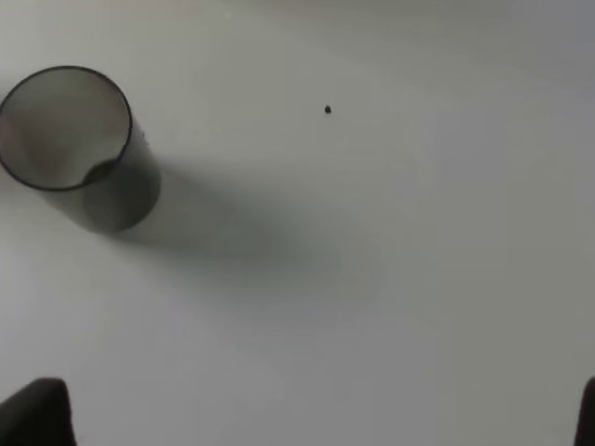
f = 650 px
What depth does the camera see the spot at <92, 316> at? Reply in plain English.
Estimated at 405mm.
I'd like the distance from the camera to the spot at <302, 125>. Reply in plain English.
The depth is 444mm.
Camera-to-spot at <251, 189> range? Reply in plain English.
The depth is 430mm.
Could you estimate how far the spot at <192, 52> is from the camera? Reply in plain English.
The spot at <192, 52> sits about 456mm away.
